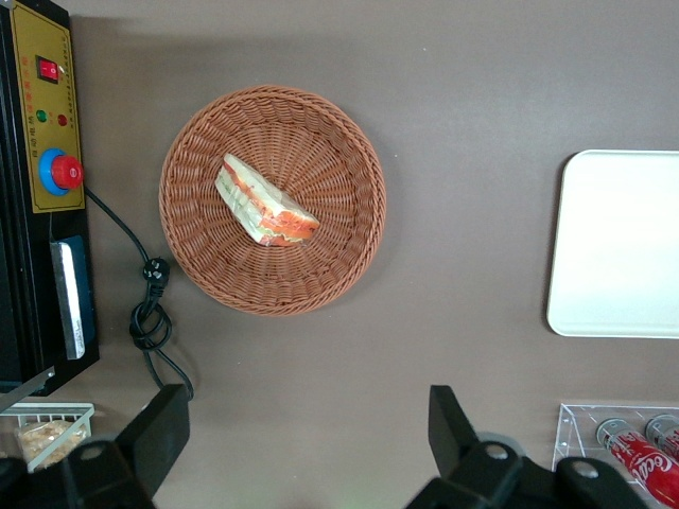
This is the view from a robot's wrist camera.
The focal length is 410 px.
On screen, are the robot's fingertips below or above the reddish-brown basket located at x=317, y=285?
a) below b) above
a
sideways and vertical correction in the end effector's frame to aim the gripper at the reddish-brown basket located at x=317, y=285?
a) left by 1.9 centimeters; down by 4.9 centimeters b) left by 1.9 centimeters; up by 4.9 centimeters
a
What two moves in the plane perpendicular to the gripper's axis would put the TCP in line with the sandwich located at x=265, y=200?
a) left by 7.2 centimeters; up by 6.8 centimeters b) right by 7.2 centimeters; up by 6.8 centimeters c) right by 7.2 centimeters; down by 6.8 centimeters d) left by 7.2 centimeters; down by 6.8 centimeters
a
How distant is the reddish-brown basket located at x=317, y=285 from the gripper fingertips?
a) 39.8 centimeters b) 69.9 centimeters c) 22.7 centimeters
a
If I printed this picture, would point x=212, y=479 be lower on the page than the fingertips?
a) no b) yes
b
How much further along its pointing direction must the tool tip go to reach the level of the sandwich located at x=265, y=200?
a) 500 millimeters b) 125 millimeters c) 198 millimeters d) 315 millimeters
d
